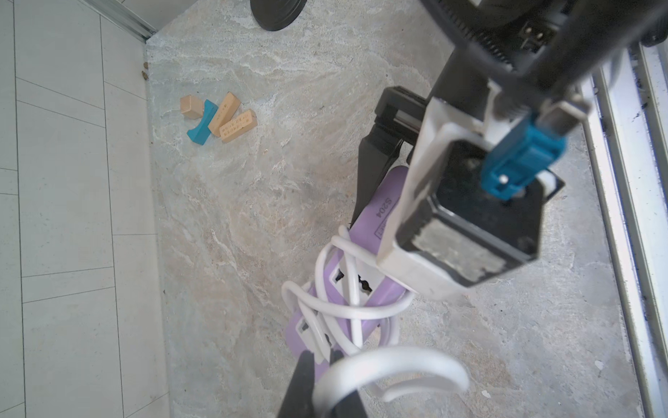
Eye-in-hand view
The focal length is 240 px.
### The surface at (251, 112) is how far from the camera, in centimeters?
42.1 cm.

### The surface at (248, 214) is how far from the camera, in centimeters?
42.3 cm.

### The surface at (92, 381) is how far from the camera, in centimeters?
39.5 cm.

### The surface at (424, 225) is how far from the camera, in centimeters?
6.9 cm.

